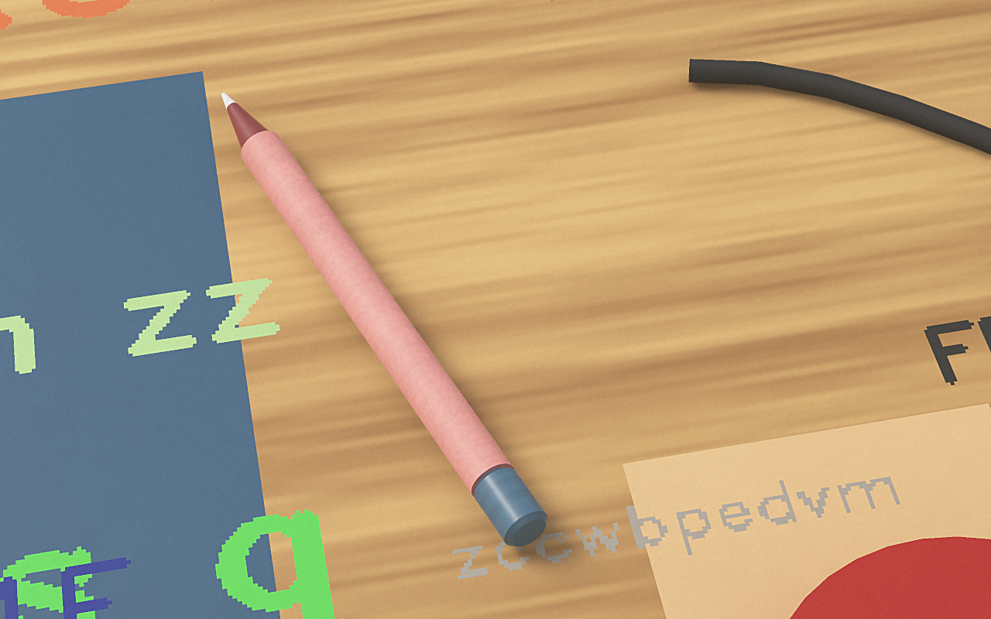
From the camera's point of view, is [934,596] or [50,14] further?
[50,14]

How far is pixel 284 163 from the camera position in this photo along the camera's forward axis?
1.327 ft

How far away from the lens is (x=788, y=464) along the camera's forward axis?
1.203 feet

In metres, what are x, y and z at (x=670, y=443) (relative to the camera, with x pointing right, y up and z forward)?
(0.032, -0.025, 0.370)

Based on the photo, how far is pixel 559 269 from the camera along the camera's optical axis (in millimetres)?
397

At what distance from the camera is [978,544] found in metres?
0.333

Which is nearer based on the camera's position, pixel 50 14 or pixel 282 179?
pixel 282 179

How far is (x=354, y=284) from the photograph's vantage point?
0.384 meters

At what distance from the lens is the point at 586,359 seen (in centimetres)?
38.3

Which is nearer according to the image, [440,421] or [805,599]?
[805,599]

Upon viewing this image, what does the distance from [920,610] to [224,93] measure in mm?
184

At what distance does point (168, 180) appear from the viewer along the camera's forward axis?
41.4 cm

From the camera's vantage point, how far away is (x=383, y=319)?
0.378 m

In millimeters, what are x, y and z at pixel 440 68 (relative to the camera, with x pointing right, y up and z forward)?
(-12, 52, 434)

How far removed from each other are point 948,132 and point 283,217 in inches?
5.39

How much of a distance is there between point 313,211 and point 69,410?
0.200ft

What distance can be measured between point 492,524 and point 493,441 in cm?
1.6
